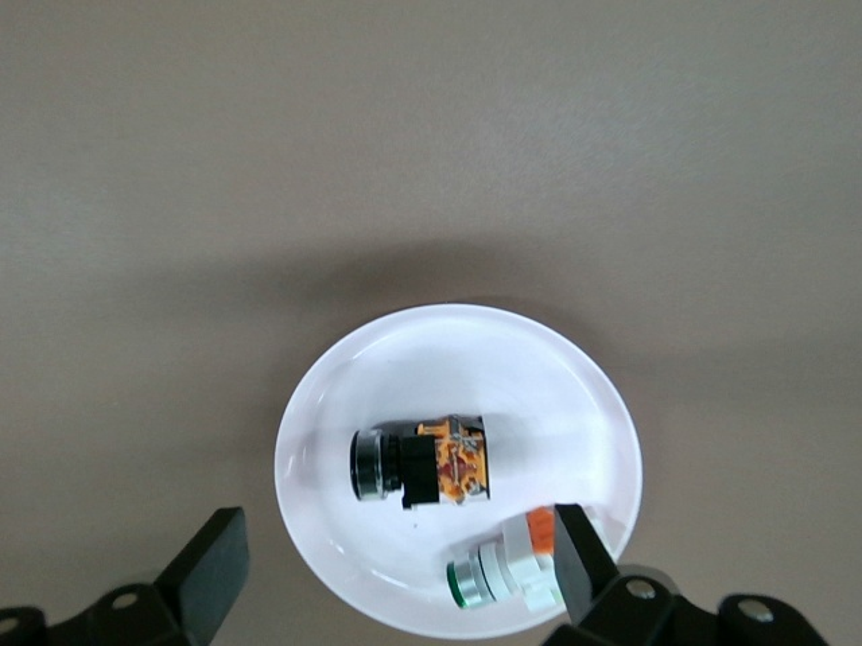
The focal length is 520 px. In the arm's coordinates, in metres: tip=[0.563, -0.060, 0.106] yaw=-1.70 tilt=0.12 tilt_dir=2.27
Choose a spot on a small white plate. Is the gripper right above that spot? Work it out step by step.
Small white plate: pixel (426, 362)
Going straight down, the gripper lands at: (428, 392)
Offset right in the picture ≈ -0.001 m
Offset up in the picture ≈ 0.017 m
Picture right, in the arm's axes = (cos(yaw), sin(yaw)) = (cos(-1.70), sin(-1.70)) = (-0.129, -0.992)
Picture up, in the arm's axes = (-sin(yaw), cos(yaw)) = (0.992, -0.129)
Move = offset right * picture right + offset up * picture up = -0.001 * (-0.129, -0.992) + 0.017 * (0.992, -0.129) = (0.017, -0.001) m
Goal = tip + move = (0.563, -0.060) + (0.017, -0.001) = (0.580, -0.061) m
Distance to move = sqrt(0.017^2 + (-0.001)^2) = 0.017 m
Lined up (within 0.02 m)? 0.017 < 0.02, so yes
